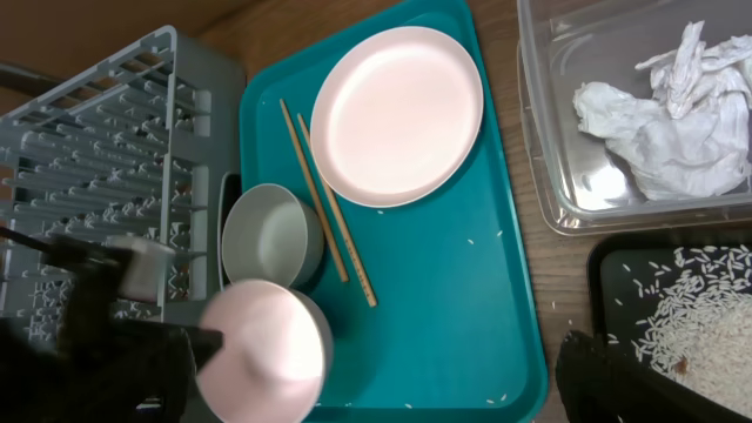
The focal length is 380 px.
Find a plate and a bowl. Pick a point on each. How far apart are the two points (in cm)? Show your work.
Plate: pixel (397, 109), depth ≈ 39.4 cm
Bowl: pixel (273, 236), depth ≈ 44.8 cm
Difference in the image plane ≈ 19.6 cm
Depth difference = 44.8 − 39.4 = 5.4 cm
Straight-line distance = √(difference in the image plane² + depth difference²) = √(19.6² + 5.4²) = 20.3 cm
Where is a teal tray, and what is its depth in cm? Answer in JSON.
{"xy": [440, 351], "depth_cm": 34.0}
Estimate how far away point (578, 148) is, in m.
0.310
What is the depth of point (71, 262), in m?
0.253
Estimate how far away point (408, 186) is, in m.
0.375
